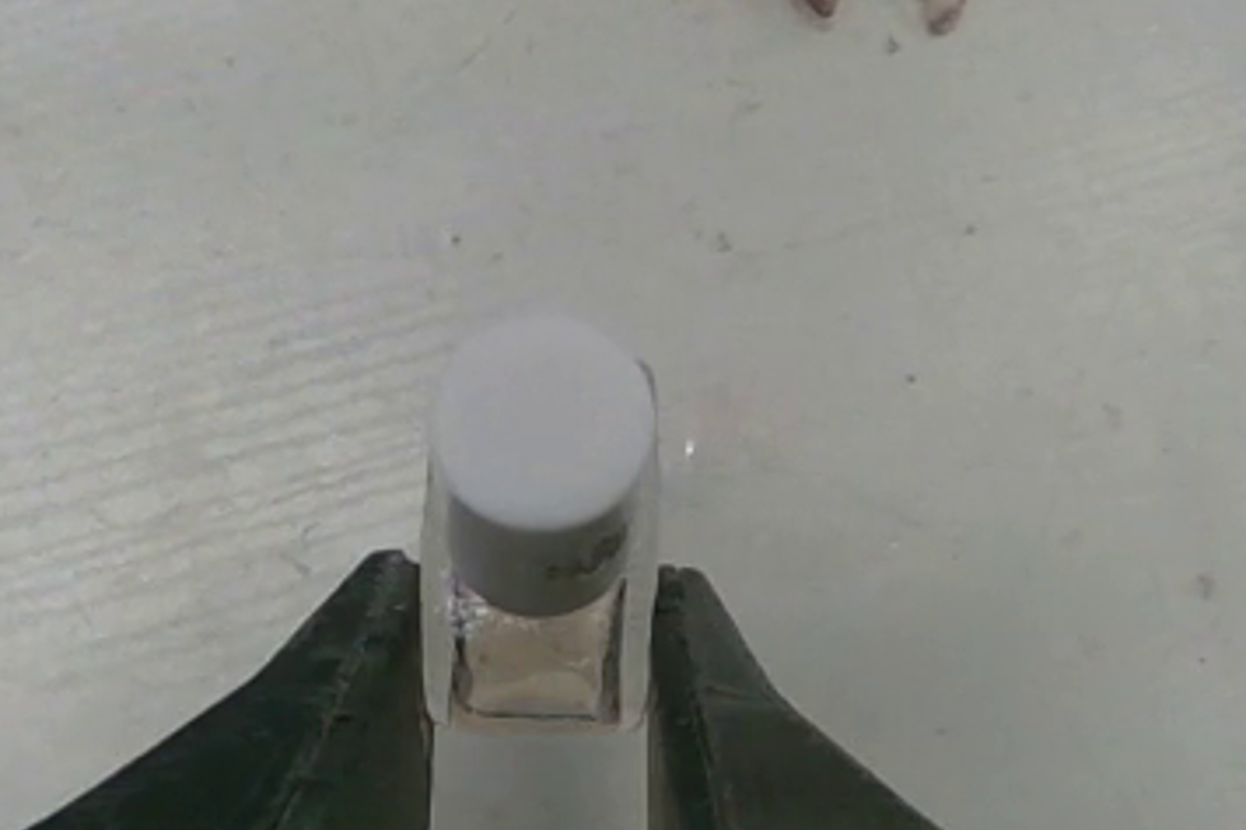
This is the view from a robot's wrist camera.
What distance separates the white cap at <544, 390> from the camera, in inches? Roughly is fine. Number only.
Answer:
4
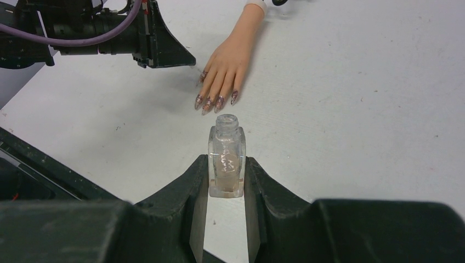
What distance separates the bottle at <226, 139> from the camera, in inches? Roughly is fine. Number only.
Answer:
5
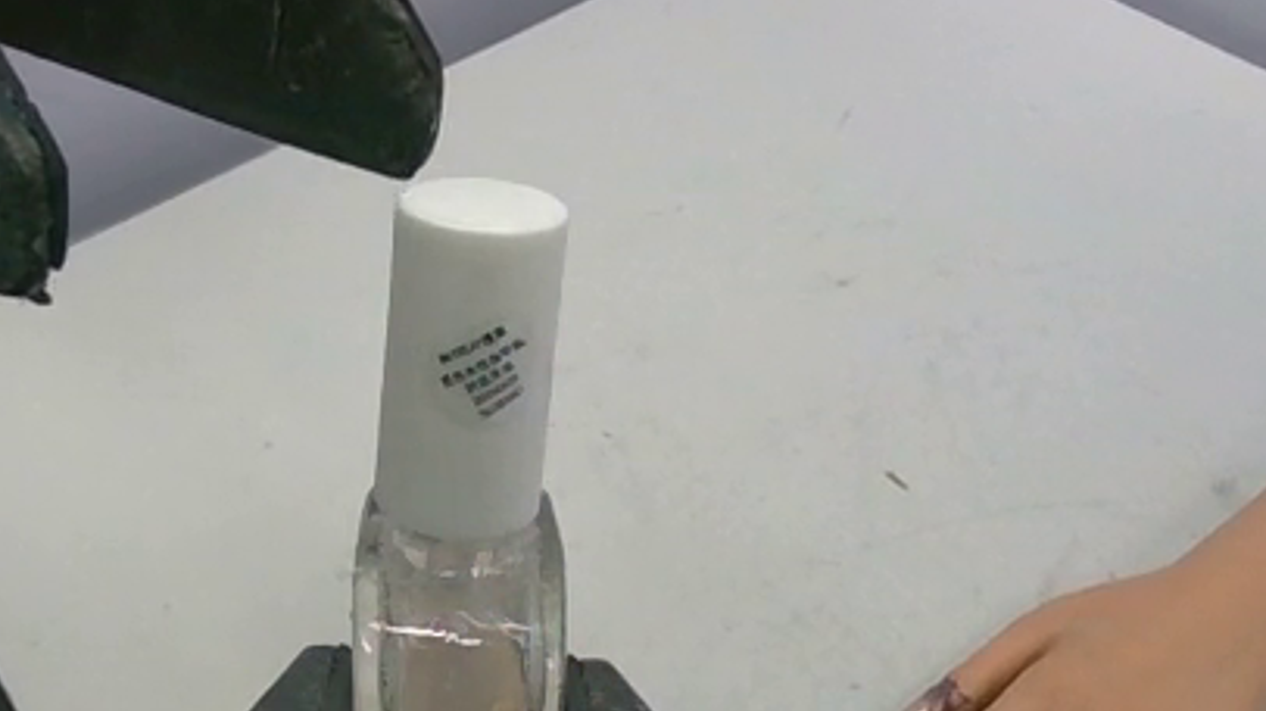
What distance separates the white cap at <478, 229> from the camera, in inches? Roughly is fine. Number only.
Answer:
4
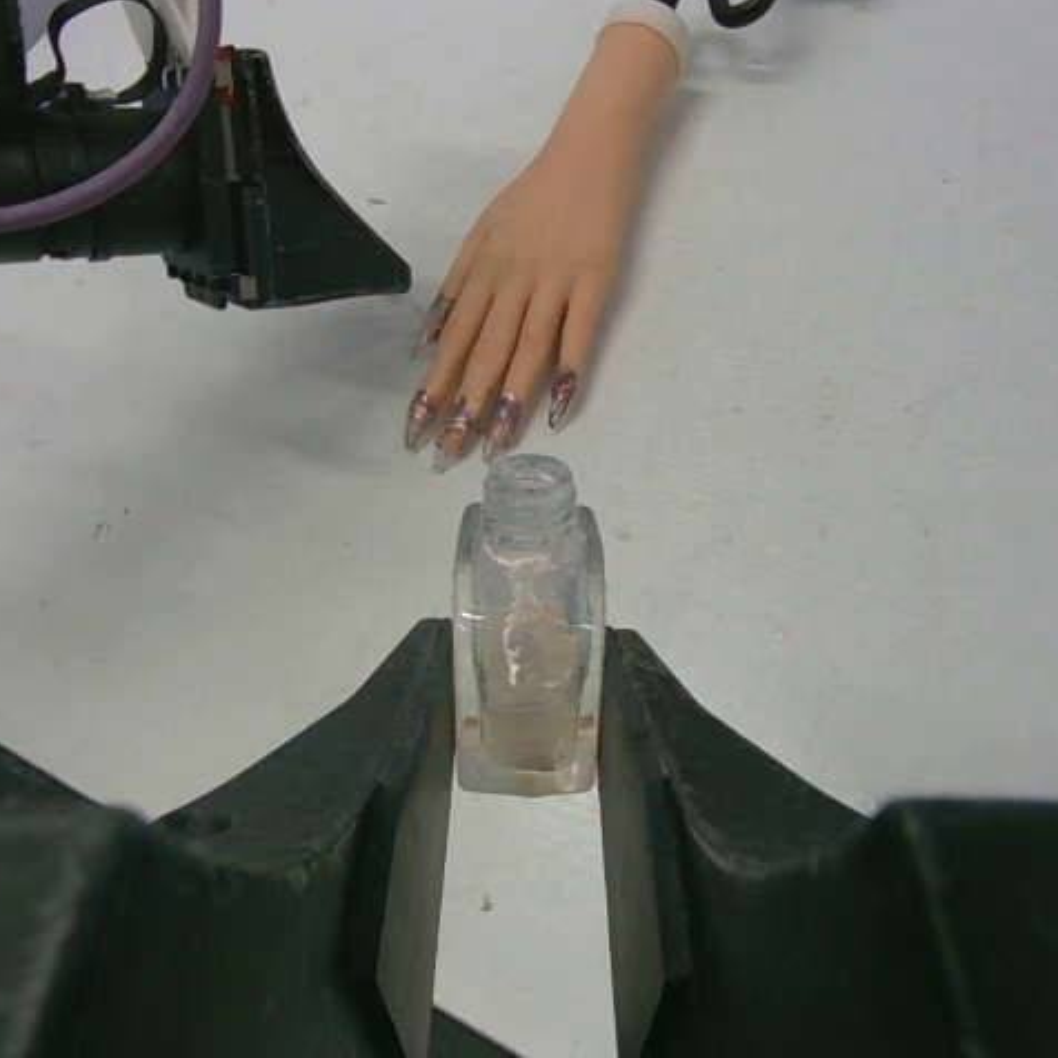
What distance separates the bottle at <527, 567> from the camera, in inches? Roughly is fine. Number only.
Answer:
5
